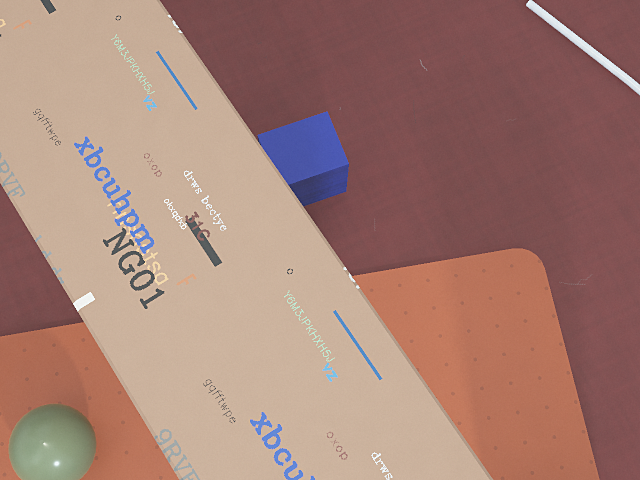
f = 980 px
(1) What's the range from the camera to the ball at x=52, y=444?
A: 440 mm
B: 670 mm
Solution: A: 440 mm
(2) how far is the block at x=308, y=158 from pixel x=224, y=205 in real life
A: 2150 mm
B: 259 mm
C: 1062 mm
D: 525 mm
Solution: B: 259 mm
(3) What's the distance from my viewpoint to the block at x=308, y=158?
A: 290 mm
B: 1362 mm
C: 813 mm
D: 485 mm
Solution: D: 485 mm
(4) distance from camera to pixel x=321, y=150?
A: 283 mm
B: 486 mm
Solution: B: 486 mm
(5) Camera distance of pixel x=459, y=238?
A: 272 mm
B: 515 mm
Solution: B: 515 mm
